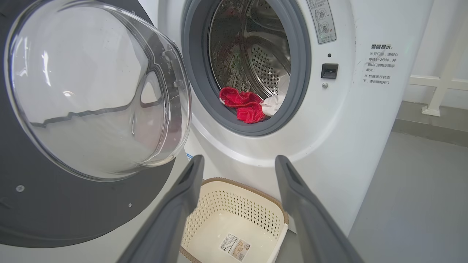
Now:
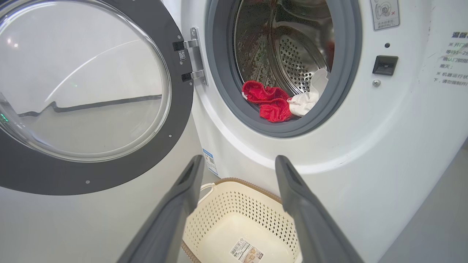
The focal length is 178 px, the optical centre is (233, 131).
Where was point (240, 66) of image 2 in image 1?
[217, 73]
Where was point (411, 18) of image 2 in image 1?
[343, 34]
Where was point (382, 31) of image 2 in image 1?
[324, 44]
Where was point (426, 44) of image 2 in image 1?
[355, 54]
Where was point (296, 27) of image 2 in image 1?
[265, 36]
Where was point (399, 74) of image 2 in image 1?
[340, 77]
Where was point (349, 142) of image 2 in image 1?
[311, 135]
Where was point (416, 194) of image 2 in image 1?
[364, 173]
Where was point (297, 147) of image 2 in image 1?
[270, 143]
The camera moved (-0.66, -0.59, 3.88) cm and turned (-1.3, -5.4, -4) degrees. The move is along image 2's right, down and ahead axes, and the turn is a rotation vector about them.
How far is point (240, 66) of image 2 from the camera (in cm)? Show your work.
In image 1: (217, 73)
Lens distortion: small
With the camera's turn undone = (217, 73) rotated by (1.3, 5.4, 4) degrees = (238, 68)
Disparity in x = 238 - 240 = -2 px, too small to triangulate
Depth by eye: about 45.8 cm
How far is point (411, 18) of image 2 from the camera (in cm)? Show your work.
In image 1: (343, 34)
Lens distortion: too large to triangulate
Depth by eye: about 16.0 cm
